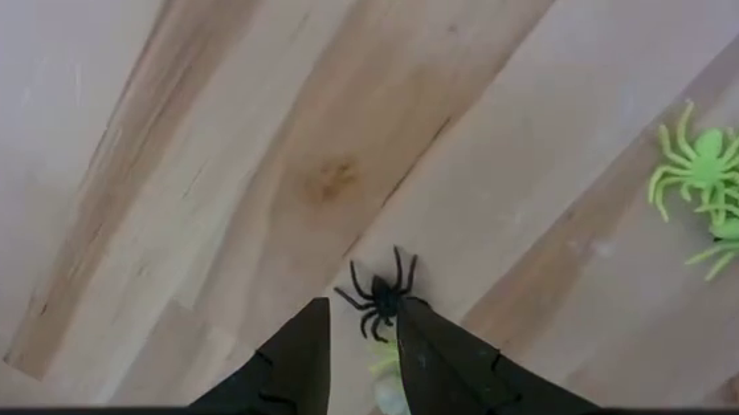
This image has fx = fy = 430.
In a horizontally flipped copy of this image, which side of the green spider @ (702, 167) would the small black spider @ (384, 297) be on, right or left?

right

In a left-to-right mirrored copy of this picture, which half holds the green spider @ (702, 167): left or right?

left

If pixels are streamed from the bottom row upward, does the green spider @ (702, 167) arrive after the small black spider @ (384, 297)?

yes

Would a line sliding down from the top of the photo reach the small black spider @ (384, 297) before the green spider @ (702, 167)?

no

